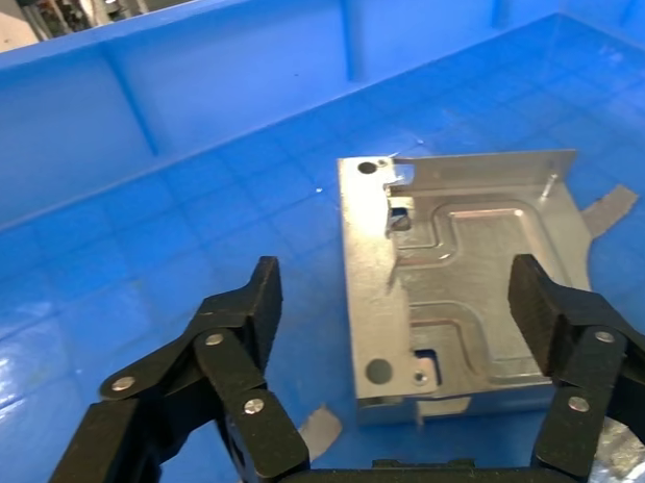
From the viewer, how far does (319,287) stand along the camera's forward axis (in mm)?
303

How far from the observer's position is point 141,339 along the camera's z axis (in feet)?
0.951

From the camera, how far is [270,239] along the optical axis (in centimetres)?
33.6

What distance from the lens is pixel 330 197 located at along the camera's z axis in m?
0.361

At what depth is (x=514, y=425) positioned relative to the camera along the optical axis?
23.1 centimetres

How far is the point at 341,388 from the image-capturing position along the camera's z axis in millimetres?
255
